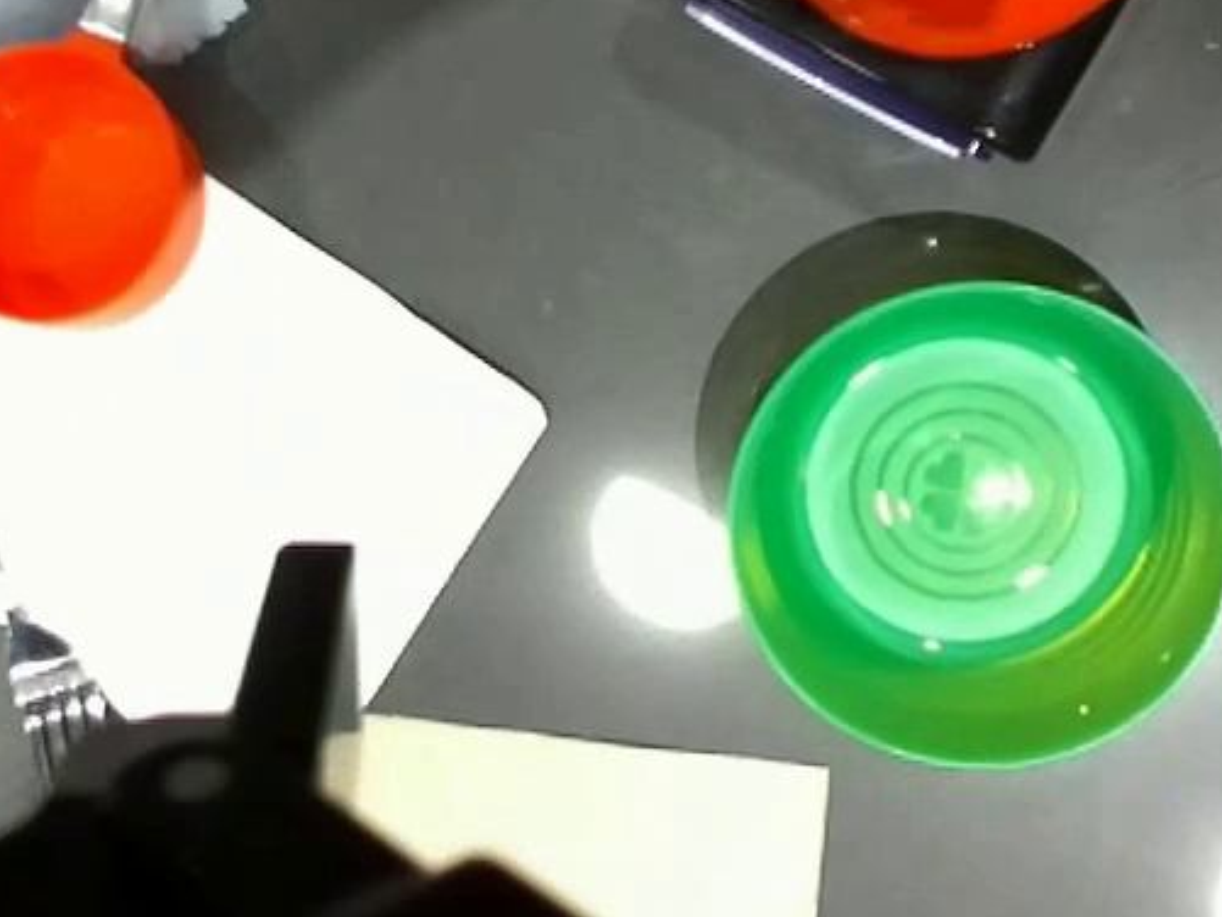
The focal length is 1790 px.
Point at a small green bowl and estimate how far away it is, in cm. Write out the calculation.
Pixel: (976, 513)
Opposite edges: (947, 287), (1021, 764)
Size in pixels = √((1021 − 947)² + (764 − 287)²) = 483 px
True size ≈ 12.2 cm
Distance = focal length × true size / size in pixels = 1790 × 12.2 / 483 = 45.2 cm
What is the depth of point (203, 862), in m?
0.11
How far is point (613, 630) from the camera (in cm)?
49.9
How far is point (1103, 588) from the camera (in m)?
0.47
